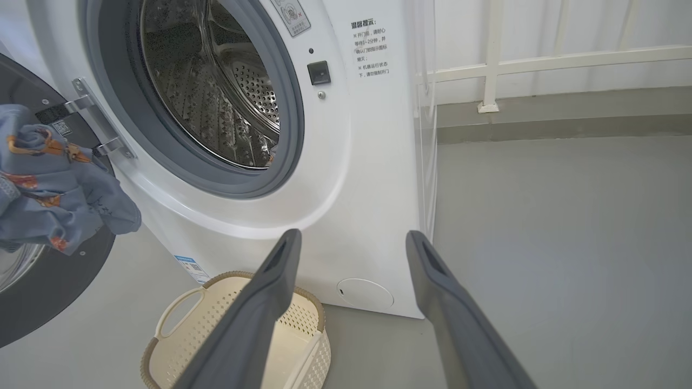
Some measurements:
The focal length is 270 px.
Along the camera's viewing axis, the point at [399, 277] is 16.6 inches out.
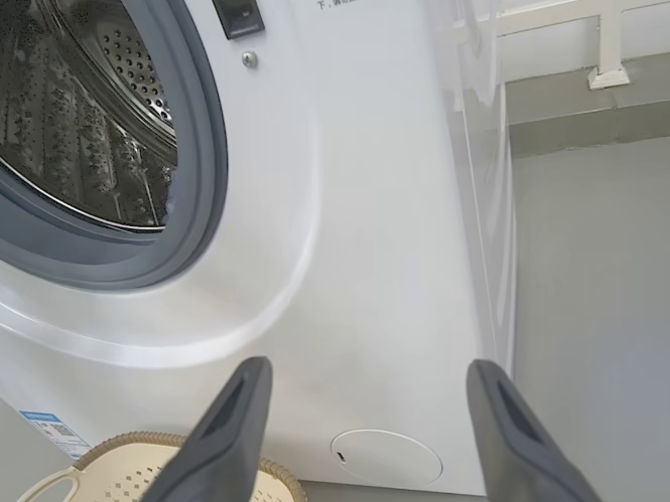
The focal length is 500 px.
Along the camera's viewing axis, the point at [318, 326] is 13.9 inches out.
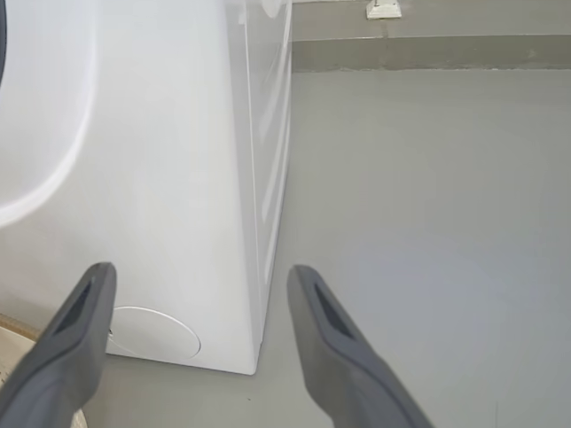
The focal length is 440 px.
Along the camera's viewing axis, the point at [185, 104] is 9.4 inches out.
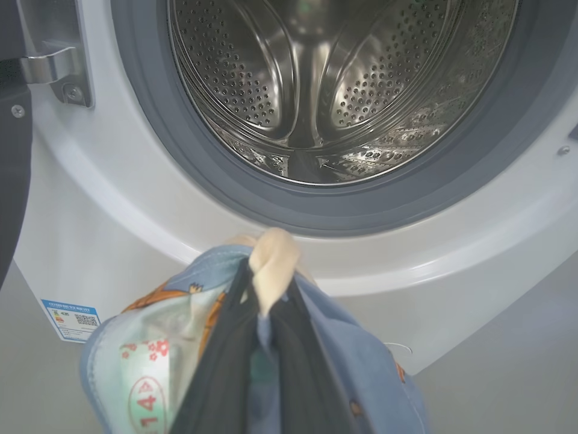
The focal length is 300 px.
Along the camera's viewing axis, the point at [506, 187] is 11.3 inches out.
